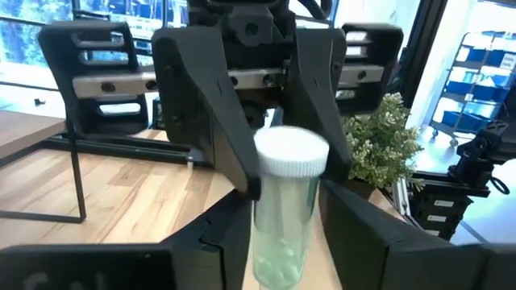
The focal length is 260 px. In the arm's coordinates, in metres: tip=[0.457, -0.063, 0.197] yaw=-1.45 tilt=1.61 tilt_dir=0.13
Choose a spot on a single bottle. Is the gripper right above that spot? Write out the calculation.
Single bottle: at (286, 210)
Spot straight below the gripper: (284, 192)
Error right in the image ≈ -0.001 m
Error up in the image ≈ -0.017 m
Image right, in the arm's axes = (cos(yaw), sin(yaw)) = (cos(-1.45), sin(-1.45)) = (0.121, -0.993)
Image up, in the arm's axes = (-sin(yaw), cos(yaw)) = (0.993, 0.121)
Move = error right × image right + error up × image up = -0.001 × (0.121, -0.993) + (-0.017) × (0.993, 0.121) = (-0.017, -0.001) m
Goal = tip + move = (0.457, -0.063) + (-0.017, -0.001) = (0.440, -0.064) m
Distance to move = √((-0.017)² + (-0.001)²) = 0.017 m
Lined up (within 0.02 m)? 0.017 < 0.02, so yes
